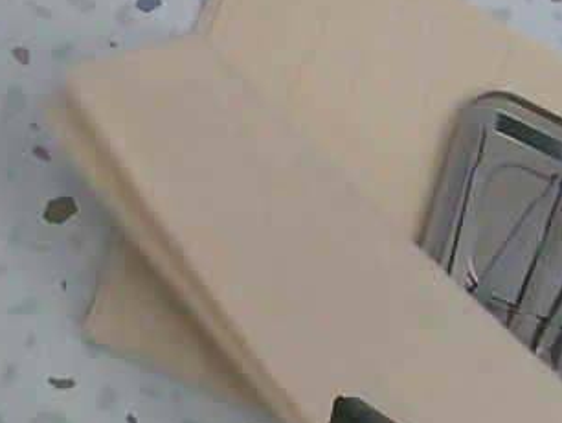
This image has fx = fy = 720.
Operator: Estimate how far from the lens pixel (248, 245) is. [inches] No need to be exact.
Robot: 14in
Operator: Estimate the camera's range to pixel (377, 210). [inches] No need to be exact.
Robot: 16in
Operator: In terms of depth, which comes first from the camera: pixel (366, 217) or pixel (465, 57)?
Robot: pixel (366, 217)
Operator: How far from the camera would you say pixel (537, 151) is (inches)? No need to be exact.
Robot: 20in
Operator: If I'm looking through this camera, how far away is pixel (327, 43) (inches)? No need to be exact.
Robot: 18in
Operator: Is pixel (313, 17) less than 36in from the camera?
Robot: yes
